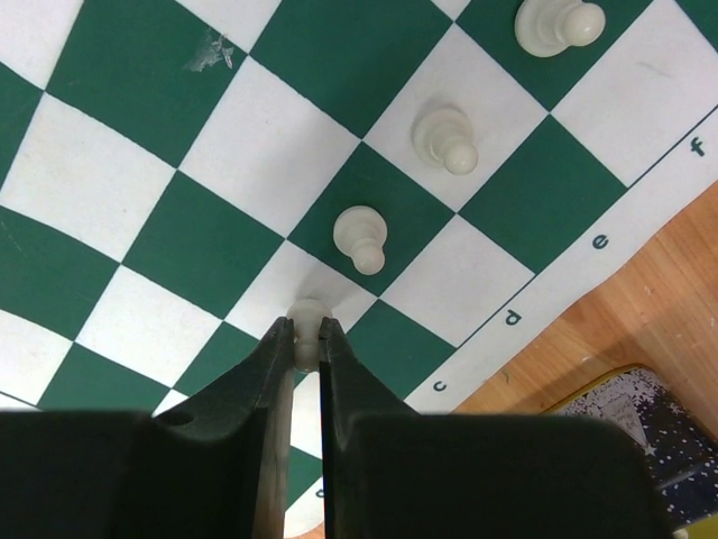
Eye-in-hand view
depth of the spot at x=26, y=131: 12 cm.
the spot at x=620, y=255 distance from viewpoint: 16 cm.
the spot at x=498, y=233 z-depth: 15 cm.
